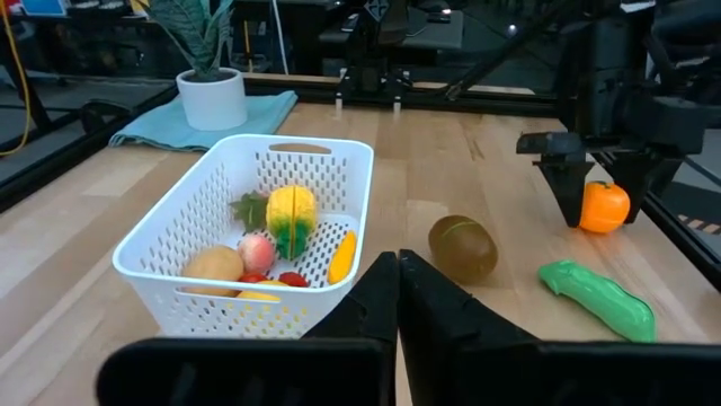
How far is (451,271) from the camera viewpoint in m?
0.310

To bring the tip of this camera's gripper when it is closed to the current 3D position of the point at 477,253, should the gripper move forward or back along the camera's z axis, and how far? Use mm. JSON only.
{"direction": "forward", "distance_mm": 187}

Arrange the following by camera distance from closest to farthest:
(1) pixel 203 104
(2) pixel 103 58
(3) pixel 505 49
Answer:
(1) pixel 203 104 → (3) pixel 505 49 → (2) pixel 103 58

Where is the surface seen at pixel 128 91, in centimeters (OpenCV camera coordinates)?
(-196.7, -96.0, 302.6)

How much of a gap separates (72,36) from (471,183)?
159.86 inches

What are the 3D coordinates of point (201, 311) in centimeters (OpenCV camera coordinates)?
(-9.9, 6.4, 22.0)

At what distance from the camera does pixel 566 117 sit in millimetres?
643

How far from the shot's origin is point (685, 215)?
1.889m

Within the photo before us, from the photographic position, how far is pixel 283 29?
926mm

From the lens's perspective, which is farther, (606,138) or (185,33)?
(185,33)

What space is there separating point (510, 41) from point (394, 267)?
2.083ft

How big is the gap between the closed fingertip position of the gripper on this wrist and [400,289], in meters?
0.025

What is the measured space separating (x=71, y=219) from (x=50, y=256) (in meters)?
0.059

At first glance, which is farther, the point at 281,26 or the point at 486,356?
the point at 281,26

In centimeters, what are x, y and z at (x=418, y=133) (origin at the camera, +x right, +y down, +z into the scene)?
(8.7, -11.6, 58.1)

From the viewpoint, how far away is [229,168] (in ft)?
1.153

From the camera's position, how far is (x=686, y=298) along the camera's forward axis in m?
0.314

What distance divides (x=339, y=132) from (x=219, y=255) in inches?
13.35

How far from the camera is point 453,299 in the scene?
2.90 inches

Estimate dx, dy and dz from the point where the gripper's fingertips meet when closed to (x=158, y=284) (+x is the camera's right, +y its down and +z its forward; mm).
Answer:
(-126, 25, 95)

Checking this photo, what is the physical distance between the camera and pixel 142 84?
3.202m

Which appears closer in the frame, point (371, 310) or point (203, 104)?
point (371, 310)

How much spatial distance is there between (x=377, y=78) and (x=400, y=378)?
1.768ft

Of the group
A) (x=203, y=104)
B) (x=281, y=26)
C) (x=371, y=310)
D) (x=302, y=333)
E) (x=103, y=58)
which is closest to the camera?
(x=371, y=310)

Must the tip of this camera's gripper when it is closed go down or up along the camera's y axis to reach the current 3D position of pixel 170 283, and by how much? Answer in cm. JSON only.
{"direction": "down", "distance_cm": 2.4}

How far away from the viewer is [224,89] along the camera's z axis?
0.534m

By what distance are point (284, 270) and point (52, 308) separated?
7.03 inches
